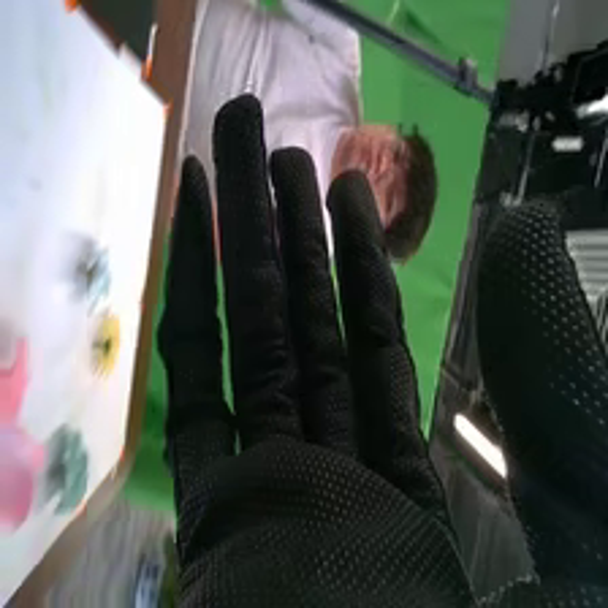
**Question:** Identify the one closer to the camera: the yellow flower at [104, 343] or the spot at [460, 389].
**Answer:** The yellow flower at [104, 343] is closest.

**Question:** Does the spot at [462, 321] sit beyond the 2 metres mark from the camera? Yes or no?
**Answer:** Yes.

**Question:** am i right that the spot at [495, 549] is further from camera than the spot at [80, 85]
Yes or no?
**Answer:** Yes.

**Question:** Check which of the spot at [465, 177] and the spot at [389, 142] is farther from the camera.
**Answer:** The spot at [465, 177] is the farther one.

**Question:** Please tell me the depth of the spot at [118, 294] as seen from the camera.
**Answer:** The spot at [118, 294] sits about 0.373 metres away.

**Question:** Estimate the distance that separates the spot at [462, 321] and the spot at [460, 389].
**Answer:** 0.338 metres

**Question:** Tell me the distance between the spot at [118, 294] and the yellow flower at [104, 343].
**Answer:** They're about 0.039 metres apart.

